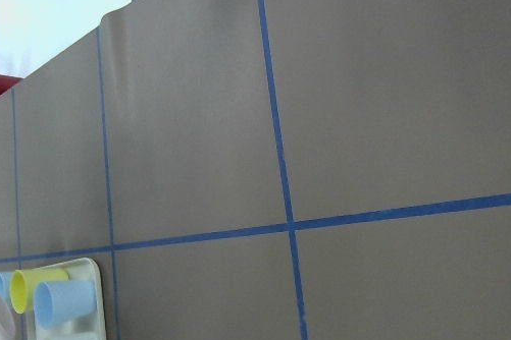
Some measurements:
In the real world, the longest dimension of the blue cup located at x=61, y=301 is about 4.2 inches.
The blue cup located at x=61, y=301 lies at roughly 30.2 inches from the camera.
